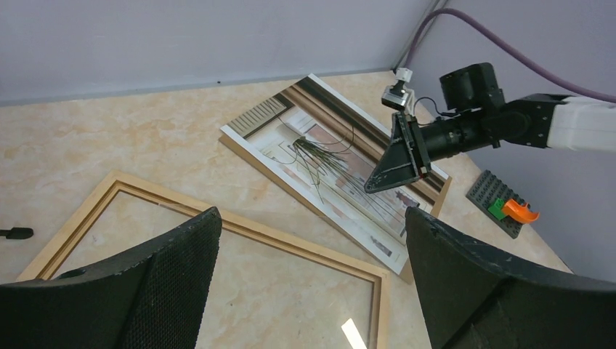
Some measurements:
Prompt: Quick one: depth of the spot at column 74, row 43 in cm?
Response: 46.7 cm

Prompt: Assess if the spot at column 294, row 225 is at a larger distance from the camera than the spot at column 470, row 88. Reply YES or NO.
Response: YES

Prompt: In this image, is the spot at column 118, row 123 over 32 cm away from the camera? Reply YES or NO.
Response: YES

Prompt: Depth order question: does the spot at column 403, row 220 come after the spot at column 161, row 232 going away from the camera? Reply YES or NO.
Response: YES

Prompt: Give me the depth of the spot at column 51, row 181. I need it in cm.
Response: 41.6 cm

